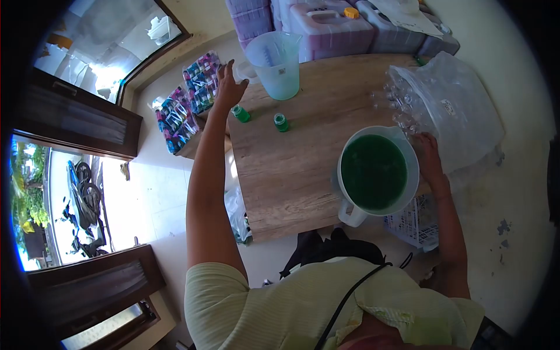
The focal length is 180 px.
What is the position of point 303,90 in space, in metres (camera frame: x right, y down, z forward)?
(0.061, -0.322, 0.586)

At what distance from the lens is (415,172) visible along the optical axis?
301 mm

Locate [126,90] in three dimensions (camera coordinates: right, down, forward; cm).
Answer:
(-197.4, -110.6, 134.1)

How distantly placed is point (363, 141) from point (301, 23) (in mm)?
490

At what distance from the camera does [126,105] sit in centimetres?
143.6

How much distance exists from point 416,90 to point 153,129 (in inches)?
85.29

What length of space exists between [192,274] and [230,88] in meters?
0.379

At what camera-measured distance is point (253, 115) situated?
60.1cm

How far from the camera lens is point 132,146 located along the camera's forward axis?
1.482m

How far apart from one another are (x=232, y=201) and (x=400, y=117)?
92.9cm

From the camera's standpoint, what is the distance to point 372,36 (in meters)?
0.466

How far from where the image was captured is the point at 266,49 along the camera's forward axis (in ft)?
1.469

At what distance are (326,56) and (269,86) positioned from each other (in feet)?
0.945

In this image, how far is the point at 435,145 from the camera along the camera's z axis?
1.079ft

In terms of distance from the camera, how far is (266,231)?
22.13 inches

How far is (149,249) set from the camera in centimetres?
133.1

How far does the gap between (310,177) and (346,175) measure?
0.207 m

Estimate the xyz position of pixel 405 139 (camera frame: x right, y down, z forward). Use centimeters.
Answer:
(24.2, -8.2, 30.0)
